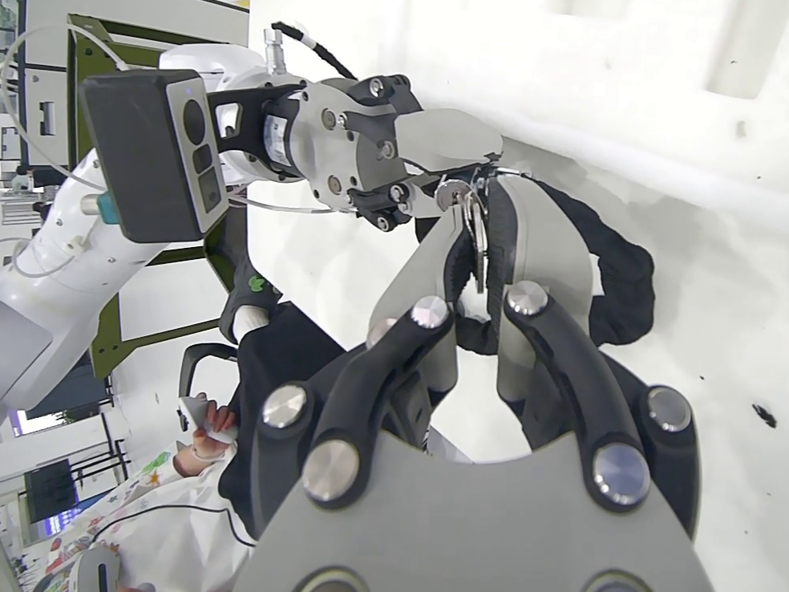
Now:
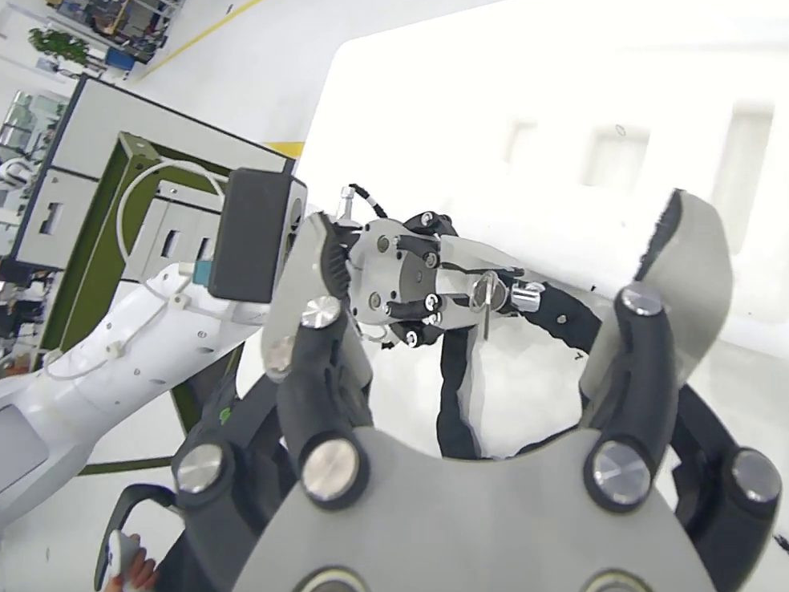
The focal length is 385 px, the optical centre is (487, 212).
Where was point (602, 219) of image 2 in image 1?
[582, 60]
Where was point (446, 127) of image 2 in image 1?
out of view
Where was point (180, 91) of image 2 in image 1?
out of view
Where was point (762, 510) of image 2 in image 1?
on the gripper
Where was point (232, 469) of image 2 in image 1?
on the gripper
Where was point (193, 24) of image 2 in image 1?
out of view
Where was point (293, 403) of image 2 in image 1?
on the gripper
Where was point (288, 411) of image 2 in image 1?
on the gripper
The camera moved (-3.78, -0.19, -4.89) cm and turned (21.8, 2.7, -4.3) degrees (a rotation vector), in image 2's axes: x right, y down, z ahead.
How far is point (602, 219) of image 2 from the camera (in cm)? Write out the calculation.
Same point in image 1: (582, 60)
Lens distortion: small
With the camera's turn undone = (582, 60) rotated by (-21.8, -2.7, 4.3) degrees = (562, 220)
Parallax in x = 562 - 602 = -40 px
Pixels from centre = 562 - 487 = 75 px
Depth = (focal length × move right - pixels from centre × move ahead) / parallax = (385 × (-3.78) - 75 × (-4.89)) / (-40) = (-1455.3 - (-366.75)) / (-40) = -1088.55 / (-40) = 27.2 cm
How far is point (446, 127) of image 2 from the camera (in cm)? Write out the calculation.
Same point in image 1: out of view, so can't triangulate
Estimated depth ≈ 44.5 cm
